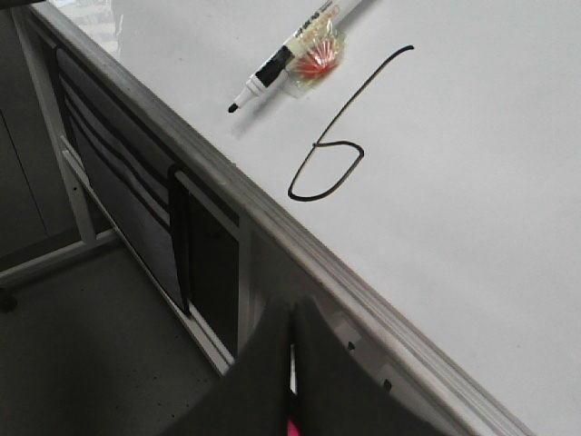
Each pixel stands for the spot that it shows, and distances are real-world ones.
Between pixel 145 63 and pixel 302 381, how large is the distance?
1.318 feet

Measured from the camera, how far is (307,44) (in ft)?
1.00

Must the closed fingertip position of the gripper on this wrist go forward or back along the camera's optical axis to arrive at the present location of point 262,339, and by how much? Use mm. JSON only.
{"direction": "back", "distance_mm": 29}

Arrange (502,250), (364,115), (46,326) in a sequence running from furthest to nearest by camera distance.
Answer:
(46,326) > (364,115) > (502,250)

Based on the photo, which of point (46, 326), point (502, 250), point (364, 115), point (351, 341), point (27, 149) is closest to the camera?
point (502, 250)

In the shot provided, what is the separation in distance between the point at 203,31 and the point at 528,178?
11.74 inches

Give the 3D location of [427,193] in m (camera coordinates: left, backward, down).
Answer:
(-0.077, -0.257, -0.009)

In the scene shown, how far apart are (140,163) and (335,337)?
540 millimetres

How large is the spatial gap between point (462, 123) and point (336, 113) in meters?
0.08

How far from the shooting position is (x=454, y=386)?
0.709 ft

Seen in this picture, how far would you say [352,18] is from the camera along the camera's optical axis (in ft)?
1.06

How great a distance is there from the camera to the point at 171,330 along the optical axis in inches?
47.63

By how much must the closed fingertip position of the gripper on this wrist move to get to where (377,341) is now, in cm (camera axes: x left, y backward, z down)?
(-4.3, -11.6, 3.8)

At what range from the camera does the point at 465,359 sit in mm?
225

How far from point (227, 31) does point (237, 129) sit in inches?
4.08

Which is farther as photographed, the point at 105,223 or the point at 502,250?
the point at 105,223

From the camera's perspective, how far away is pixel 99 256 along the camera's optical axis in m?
1.38

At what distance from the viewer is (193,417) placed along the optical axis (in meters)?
0.06

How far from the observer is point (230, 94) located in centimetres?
35.4

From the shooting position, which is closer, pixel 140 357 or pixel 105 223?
pixel 140 357

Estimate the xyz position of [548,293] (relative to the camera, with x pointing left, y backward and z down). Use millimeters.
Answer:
(-122, -215, 41)

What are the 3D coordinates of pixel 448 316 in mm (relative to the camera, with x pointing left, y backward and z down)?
(-81, -235, 57)

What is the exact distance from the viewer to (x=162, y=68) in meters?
0.41

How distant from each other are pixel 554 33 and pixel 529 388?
0.625ft

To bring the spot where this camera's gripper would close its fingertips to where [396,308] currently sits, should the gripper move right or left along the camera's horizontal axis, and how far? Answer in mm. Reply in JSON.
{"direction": "right", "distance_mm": 55}

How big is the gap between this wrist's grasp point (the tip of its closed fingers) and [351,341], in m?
0.15

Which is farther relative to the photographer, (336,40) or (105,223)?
(105,223)
